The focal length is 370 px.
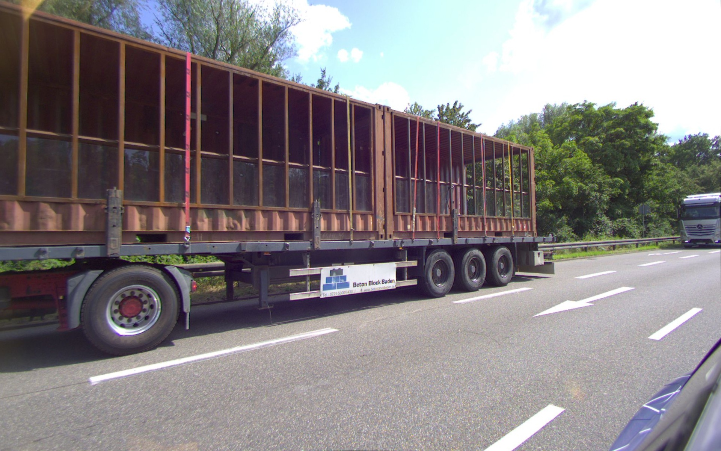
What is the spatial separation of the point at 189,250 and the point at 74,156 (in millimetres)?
3130

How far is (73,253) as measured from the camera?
14.0ft

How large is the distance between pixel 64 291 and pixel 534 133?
3415 centimetres

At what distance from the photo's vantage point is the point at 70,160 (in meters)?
6.23

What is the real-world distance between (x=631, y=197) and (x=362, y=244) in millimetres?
41725

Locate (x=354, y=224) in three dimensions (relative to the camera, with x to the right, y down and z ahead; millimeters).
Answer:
(-18, 58, 6803)

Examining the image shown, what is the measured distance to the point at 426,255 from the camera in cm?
801

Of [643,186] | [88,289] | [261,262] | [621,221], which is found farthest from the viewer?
[643,186]

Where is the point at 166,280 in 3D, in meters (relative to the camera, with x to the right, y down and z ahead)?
(-2.46, 0.74, 4.85)

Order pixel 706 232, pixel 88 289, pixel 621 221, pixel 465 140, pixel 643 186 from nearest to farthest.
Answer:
pixel 88 289 → pixel 465 140 → pixel 706 232 → pixel 621 221 → pixel 643 186

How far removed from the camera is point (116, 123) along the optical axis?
6.66 metres

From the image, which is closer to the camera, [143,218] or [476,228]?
[143,218]

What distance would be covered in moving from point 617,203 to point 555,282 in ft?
107

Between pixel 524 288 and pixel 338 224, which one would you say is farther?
pixel 524 288

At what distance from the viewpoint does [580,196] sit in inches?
1216

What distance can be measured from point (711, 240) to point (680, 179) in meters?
17.2

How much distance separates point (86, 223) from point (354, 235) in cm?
398

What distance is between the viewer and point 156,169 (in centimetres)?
706

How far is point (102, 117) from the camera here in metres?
6.56

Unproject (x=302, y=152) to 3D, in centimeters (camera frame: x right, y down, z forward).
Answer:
(-128, -157, 890)

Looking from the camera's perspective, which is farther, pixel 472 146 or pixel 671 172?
pixel 671 172

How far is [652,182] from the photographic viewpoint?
3709 cm

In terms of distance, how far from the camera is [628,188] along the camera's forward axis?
34.2 metres
